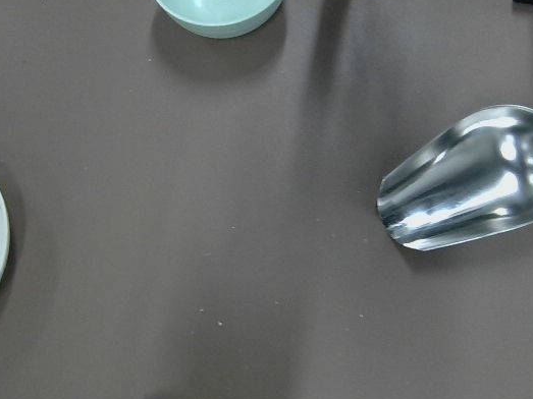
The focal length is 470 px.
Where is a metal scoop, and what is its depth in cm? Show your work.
Location: (494, 174)
Endpoints: (465, 118), (496, 233)
Apparent span = sqrt((496 - 465)^2 + (233 - 118)^2) = 119 px
True span: about 9.6 cm
Depth = focal length * true span / apparent span = 470 * 9.6 / 119 = 37.9 cm
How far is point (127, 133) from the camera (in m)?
0.450
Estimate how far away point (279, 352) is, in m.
0.390
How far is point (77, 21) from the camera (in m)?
0.485
